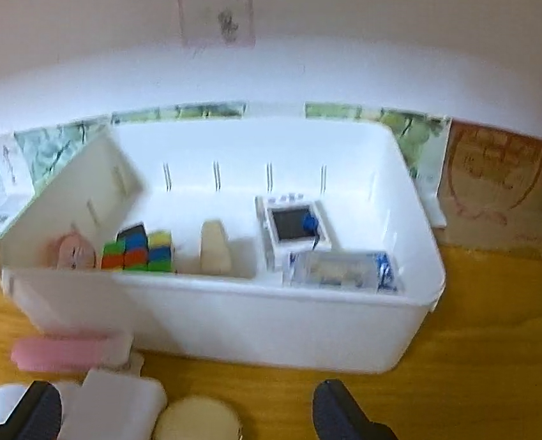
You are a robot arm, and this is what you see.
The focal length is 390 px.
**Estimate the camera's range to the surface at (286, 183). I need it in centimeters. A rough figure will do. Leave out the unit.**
43

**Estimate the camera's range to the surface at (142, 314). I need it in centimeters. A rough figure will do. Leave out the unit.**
23

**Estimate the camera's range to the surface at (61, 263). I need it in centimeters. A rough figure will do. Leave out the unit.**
30

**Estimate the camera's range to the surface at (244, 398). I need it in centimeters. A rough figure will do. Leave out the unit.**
24

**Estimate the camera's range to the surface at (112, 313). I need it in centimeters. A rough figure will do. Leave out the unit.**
24

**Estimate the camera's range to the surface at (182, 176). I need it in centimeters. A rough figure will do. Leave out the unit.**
44

